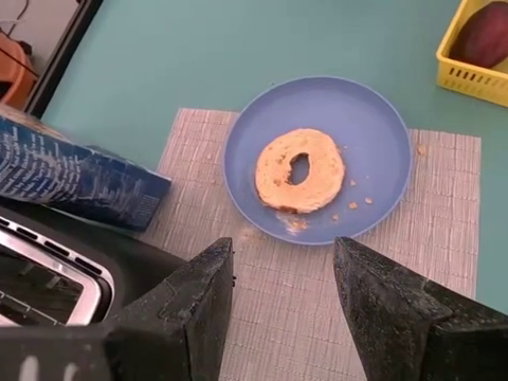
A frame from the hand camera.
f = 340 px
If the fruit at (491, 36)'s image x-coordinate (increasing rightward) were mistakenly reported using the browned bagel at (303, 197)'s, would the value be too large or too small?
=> Too small
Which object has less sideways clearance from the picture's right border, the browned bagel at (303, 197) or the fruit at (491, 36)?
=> The fruit
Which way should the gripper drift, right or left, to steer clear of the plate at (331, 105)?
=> Left
